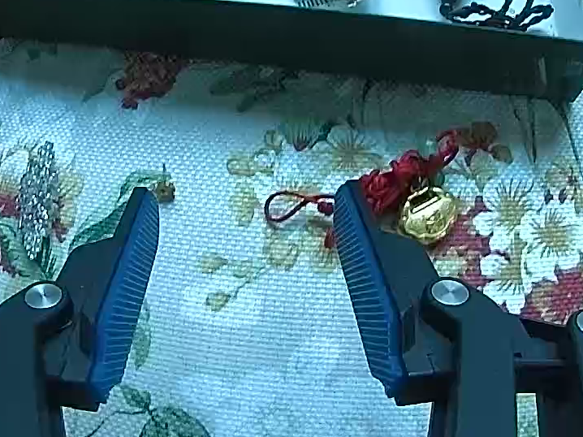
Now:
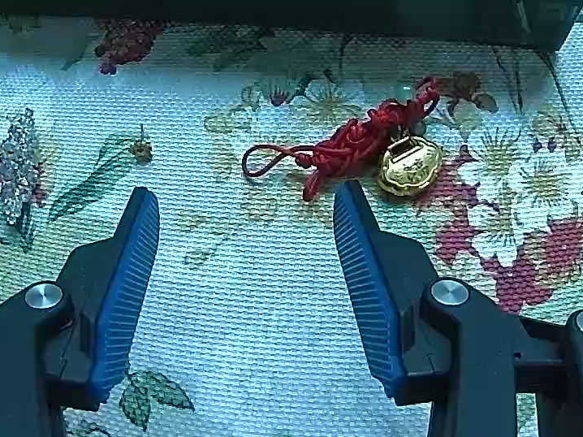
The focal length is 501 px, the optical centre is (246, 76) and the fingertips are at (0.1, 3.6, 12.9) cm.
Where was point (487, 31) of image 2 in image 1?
[506, 82]
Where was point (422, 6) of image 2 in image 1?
[444, 55]
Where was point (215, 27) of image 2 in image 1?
[238, 66]
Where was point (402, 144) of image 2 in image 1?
[421, 195]
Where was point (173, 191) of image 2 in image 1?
[195, 233]
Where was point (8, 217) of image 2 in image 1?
[28, 251]
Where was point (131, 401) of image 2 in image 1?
[152, 435]
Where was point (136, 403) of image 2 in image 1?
[157, 436]
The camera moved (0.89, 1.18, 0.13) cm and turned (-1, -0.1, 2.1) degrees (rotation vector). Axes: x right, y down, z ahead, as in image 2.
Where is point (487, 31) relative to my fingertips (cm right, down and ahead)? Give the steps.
Match in image 1: (506, 82)
Lens distortion: too large to triangulate
Estimated depth ≈ 15.9 cm
Right of the camera ≈ 8.4 cm
Down from the camera ≈ -1.6 cm
Offset = (right, down, depth) - fingertips = (8.4, -1.6, 15.9) - (0.1, 3.6, 12.9) = (8.3, -5.2, 3.0) cm
Is that point where the fingertips would close? no
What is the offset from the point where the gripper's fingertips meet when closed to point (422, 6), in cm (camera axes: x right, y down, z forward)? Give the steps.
Match in image 1: (444, 55)
Lens distortion: too large to triangulate
Estimated depth ≈ 15.7 cm
Right of the camera ≈ 5.8 cm
Down from the camera ≈ -2.3 cm
Offset = (right, down, depth) - fingertips = (5.8, -2.3, 15.7) - (0.1, 3.6, 12.9) = (5.7, -5.9, 2.8) cm
Is that point where the fingertips would close? no
